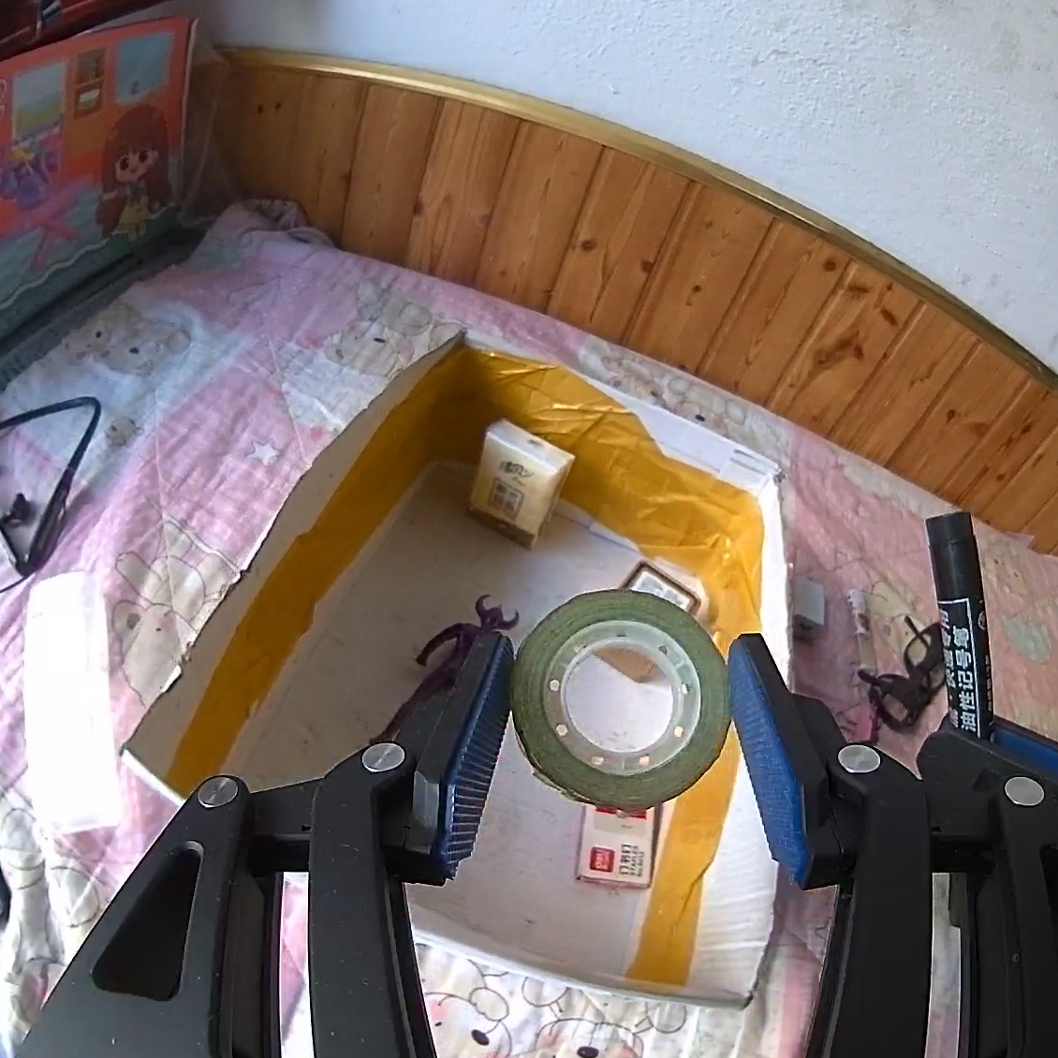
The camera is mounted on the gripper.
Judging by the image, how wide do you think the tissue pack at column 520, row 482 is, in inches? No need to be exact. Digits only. 2
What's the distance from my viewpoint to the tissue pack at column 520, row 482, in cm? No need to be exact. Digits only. 36
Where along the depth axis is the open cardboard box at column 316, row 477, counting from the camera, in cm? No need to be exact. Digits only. 24
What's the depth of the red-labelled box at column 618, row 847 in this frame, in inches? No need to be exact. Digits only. 10
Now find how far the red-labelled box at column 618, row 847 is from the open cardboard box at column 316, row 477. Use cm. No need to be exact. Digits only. 23
